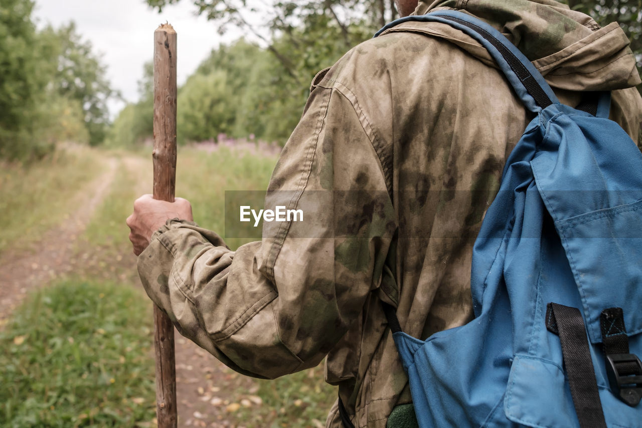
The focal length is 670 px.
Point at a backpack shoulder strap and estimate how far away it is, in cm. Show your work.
Position in the image: (499, 52)
Opposite edges: (405, 16), (557, 101)
Span in the image = √((557 − 405)² + (101 − 16)²) = 174 px
Physical span ≈ 21.0 cm
Distance from the camera = focal length × physical span / span in the image = 670 × 21.0 / 174 = 80.9 cm
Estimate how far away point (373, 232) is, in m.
0.800
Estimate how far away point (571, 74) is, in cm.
82.5
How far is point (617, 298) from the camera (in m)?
0.720
